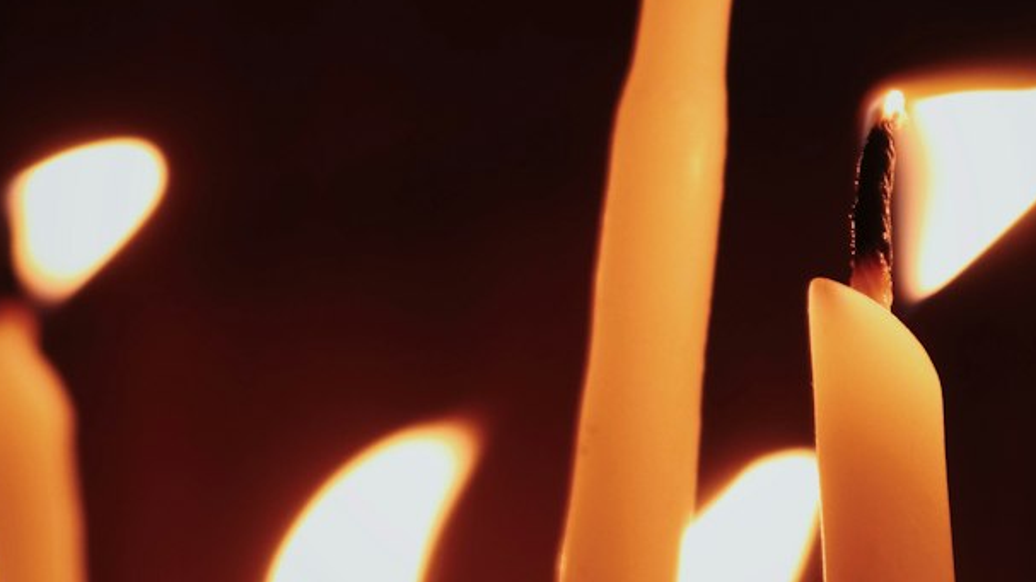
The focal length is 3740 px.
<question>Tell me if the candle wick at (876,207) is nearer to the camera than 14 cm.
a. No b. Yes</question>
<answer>a. No</answer>
